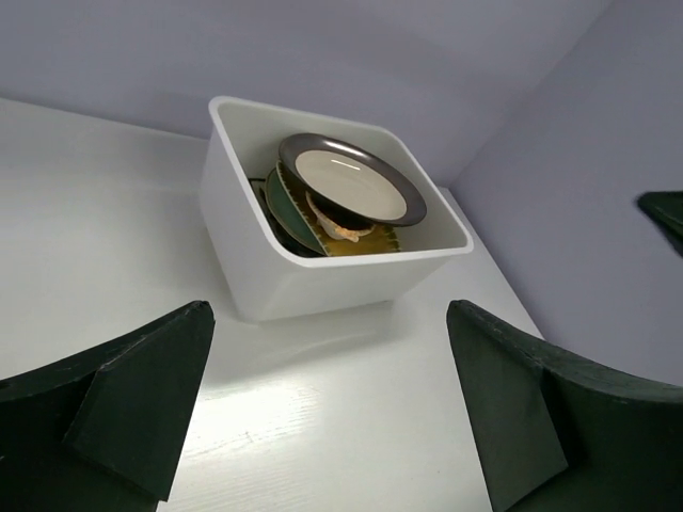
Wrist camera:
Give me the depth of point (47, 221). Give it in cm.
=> 48
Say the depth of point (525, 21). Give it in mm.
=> 761
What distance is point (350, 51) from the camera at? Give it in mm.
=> 690
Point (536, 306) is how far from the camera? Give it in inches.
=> 36
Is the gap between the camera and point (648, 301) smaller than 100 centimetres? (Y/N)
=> Y.
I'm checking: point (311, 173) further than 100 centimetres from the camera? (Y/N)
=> N.
